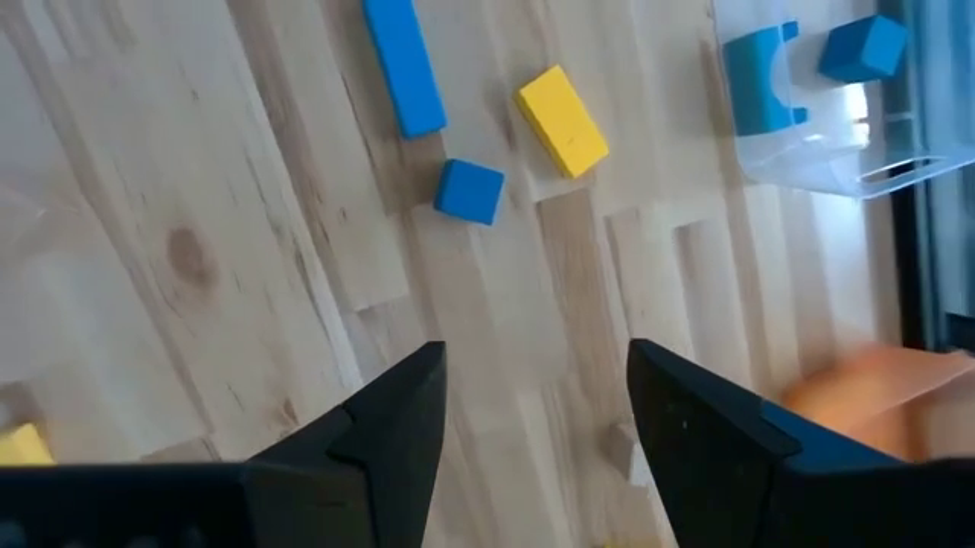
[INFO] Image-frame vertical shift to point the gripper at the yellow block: Up
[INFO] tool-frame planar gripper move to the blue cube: Left by 27 millimeters, up by 3 millimeters
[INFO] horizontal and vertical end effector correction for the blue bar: Left by 60 millimeters, up by 67 millimeters
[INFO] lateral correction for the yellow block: Right
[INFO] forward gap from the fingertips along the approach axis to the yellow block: 208 millimeters
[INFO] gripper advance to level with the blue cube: 175 millimeters
